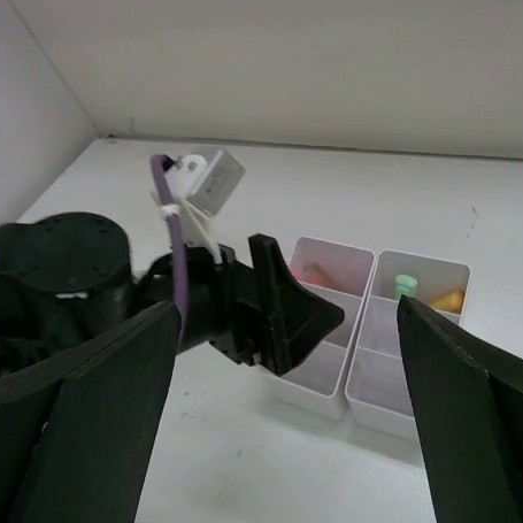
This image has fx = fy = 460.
does the gripper need to shift left to line up with the green highlighter -> no
The green highlighter: still ahead of the fingertips after they advance 3 in in the direction they face? -> yes
What is the separation between the fingertips and the white plastic six-compartment organiser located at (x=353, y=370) in inches? -> 13.2 in
